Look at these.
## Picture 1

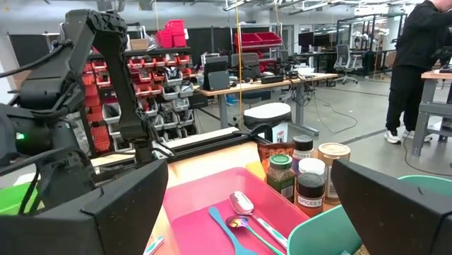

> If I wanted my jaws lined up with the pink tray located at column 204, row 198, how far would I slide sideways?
5.8 cm left
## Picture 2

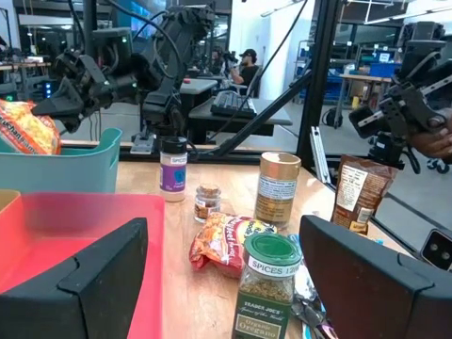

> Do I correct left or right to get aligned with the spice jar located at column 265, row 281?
right
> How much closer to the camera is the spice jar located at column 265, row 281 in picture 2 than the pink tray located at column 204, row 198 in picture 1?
26.2 cm
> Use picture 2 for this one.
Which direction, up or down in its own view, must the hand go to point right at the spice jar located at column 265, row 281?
down
